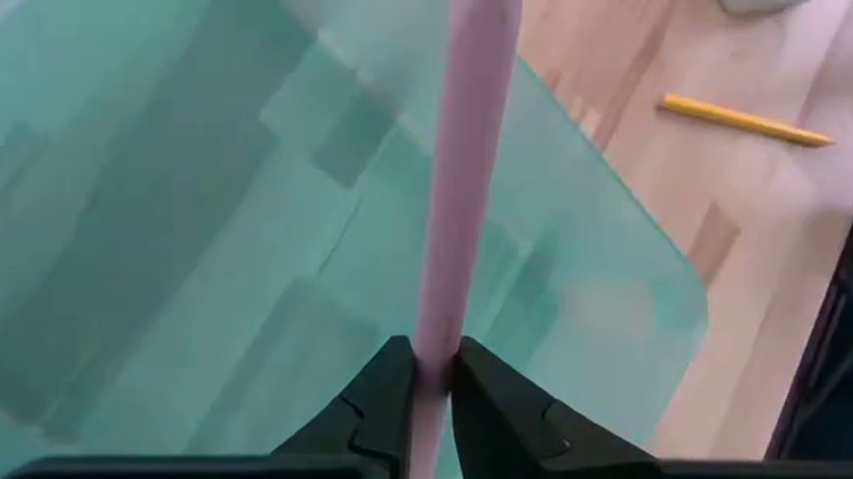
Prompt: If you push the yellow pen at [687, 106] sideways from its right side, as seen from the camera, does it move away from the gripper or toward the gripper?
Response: toward the gripper

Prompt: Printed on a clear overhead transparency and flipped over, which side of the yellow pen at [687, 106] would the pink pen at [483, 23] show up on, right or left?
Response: right

